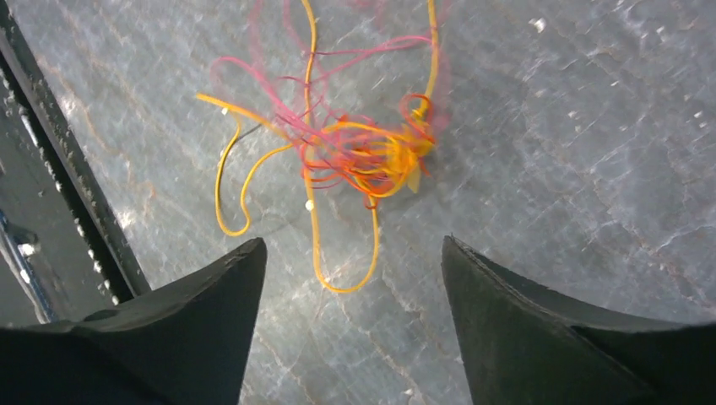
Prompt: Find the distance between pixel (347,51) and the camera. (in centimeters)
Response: 26.5 centimetres

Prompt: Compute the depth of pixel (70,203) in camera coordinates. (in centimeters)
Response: 30.3 centimetres

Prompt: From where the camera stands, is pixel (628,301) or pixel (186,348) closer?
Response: pixel (186,348)

